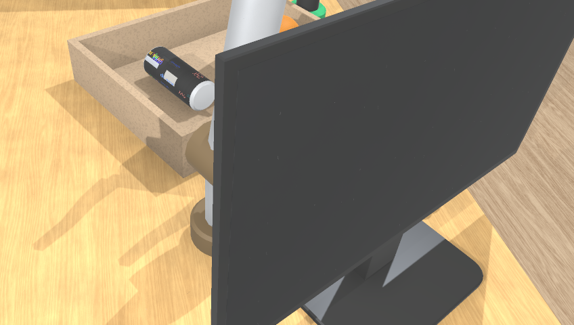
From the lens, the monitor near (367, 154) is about 446 millimetres away.
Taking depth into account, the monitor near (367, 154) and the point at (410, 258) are 288 millimetres apart.
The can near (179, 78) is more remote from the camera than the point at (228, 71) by 580 millimetres.
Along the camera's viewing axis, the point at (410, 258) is 689 millimetres out.
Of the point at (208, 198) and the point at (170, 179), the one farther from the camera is the point at (170, 179).
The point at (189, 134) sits 727 millimetres from the camera.
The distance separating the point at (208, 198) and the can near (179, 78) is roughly 297 millimetres.
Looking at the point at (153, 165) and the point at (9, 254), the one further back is the point at (153, 165).
